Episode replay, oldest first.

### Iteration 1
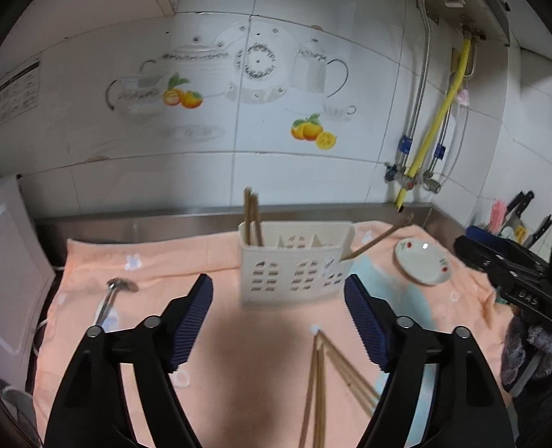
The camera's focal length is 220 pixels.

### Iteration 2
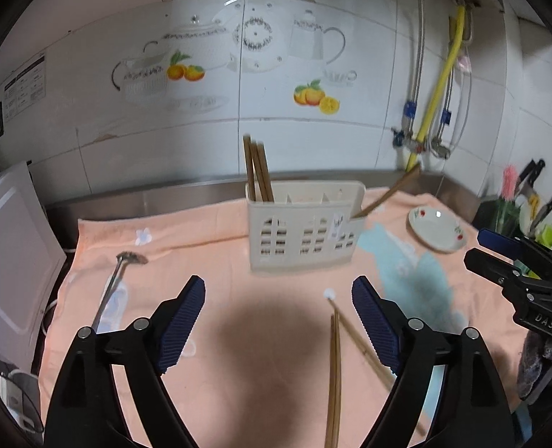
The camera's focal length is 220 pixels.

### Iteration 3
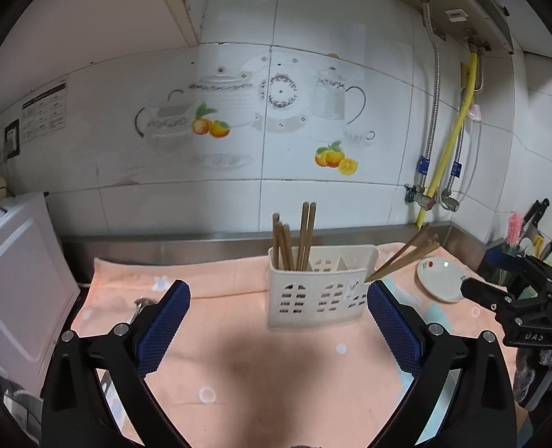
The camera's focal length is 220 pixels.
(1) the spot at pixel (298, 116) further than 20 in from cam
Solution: no
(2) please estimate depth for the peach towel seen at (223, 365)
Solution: Its depth is about 11.2 in.
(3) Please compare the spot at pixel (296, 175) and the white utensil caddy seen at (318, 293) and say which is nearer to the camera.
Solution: It looks like the white utensil caddy seen at (318, 293) is nearer.
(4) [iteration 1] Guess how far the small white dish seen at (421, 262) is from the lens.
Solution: Estimated at 20.0 in.
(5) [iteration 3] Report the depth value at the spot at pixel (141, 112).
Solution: Estimated at 11.4 in.
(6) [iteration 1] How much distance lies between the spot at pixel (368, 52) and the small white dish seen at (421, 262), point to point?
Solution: 21.2 in
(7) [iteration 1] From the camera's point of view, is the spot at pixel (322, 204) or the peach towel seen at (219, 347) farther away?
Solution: The spot at pixel (322, 204) is further.
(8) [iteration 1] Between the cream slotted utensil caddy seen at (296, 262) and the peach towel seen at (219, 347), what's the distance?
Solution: That's roughly 6.9 in.
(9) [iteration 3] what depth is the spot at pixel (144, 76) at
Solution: That's 10.2 in.
